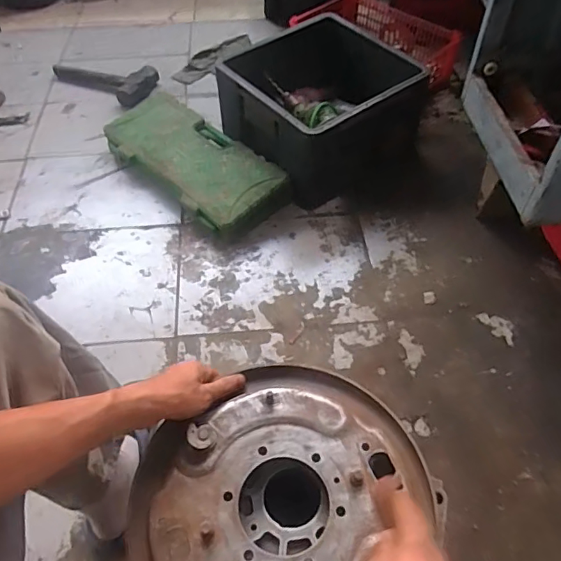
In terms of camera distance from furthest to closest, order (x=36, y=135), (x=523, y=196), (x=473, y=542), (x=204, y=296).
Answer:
1. (x=36, y=135)
2. (x=204, y=296)
3. (x=523, y=196)
4. (x=473, y=542)

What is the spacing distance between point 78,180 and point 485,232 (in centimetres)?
97.4

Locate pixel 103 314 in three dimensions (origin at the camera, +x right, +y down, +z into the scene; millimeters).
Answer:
(-352, 67, 989)

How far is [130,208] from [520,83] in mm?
895

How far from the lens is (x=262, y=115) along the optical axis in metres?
1.09

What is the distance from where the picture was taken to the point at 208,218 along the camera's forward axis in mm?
1102

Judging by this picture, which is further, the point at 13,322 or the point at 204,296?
the point at 204,296

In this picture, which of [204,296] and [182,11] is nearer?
[204,296]

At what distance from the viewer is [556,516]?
74.3 centimetres

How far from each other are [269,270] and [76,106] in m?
0.81

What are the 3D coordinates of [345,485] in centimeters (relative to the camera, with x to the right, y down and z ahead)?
(6.8, 21.1, 51.4)

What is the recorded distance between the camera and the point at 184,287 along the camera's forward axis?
3.374 feet

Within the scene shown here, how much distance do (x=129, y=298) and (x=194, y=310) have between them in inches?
5.48

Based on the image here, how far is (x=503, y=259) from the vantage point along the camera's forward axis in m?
1.06

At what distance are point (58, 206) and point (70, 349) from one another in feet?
2.35

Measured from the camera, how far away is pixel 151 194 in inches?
46.25

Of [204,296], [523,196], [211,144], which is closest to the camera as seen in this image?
[523,196]

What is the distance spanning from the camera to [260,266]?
1.06 meters

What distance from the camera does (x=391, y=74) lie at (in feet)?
4.04

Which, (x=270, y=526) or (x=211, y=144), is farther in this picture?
(x=211, y=144)

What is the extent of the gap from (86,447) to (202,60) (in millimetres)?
1412

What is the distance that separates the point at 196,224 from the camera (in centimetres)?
111.5

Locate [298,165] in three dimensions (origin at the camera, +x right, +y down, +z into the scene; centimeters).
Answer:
(4.0, -25.0, 108.8)
